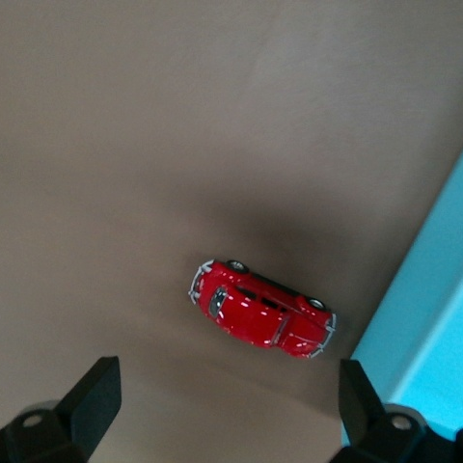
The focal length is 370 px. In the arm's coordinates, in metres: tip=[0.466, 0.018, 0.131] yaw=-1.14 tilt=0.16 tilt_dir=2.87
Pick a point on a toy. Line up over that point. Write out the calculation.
Toy: at (258, 311)
Where the gripper would land: (260, 267)
Error right in the image ≈ 0.002 m
Error up in the image ≈ -0.020 m
Image right, in the arm's axes = (cos(yaw), sin(yaw)) = (cos(-1.14), sin(-1.14)) = (0.418, -0.909)
Image up, in the arm's axes = (-sin(yaw), cos(yaw)) = (0.909, 0.418)
Move = error right · image right + error up · image up = 0.002 · (0.418, -0.909) + (-0.020) · (0.909, 0.418) = (-0.017, -0.010) m
New position = tip + move = (0.466, 0.018) + (-0.017, -0.010) = (0.449, 0.008) m
Length of the move = √((-0.017)² + (-0.010)²) = 0.01972 m
Already lined up (within 0.02 m)? 0.01972 < 0.02, so yes
